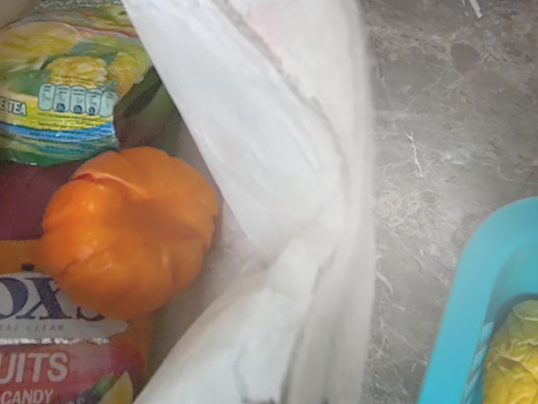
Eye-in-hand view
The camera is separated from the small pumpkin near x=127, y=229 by 203 mm.
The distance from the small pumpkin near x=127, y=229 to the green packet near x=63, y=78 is 73 mm.
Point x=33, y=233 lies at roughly 225 mm from the camera.
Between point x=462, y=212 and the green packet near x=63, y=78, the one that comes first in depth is the green packet near x=63, y=78.
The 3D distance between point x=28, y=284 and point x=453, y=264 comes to 209 mm.
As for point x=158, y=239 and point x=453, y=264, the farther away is point x=453, y=264.
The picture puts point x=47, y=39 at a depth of 236 mm.
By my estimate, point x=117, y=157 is 211 mm from the camera.
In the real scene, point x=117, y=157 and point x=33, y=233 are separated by 48 mm, point to point.
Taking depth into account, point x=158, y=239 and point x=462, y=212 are 172 mm apart.
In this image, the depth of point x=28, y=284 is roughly 205 mm.
